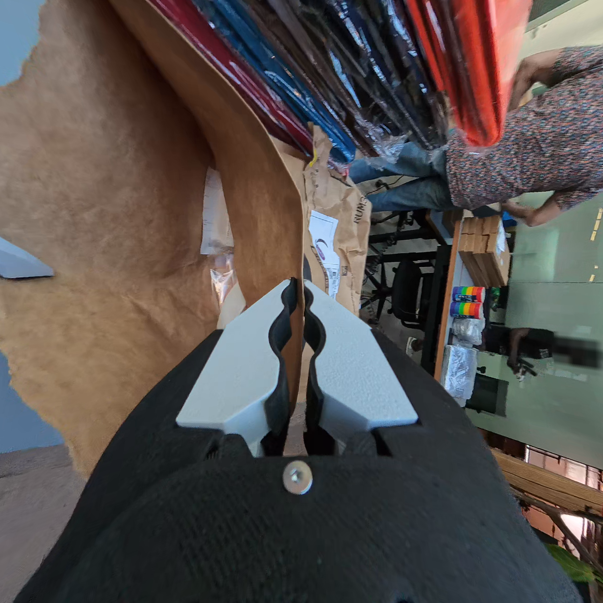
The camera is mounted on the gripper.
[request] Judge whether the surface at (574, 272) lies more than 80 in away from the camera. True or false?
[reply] True
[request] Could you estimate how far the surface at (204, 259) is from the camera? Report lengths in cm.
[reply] 28.5 cm
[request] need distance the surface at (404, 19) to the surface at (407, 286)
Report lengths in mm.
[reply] 2122 mm
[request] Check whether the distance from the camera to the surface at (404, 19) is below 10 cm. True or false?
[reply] False
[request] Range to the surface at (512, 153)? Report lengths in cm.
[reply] 105.0 cm
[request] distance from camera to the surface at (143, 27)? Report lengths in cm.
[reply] 16.9 cm
